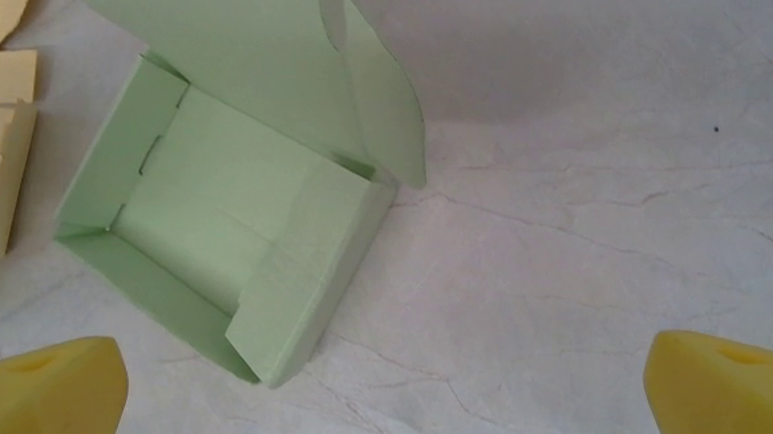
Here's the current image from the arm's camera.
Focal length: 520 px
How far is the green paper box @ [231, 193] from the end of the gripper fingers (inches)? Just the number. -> 8.4
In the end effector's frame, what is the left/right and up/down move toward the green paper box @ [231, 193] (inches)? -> left by 3.2, down by 2.7
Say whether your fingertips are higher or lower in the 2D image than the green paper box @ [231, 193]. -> lower
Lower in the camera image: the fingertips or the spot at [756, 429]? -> the spot at [756, 429]
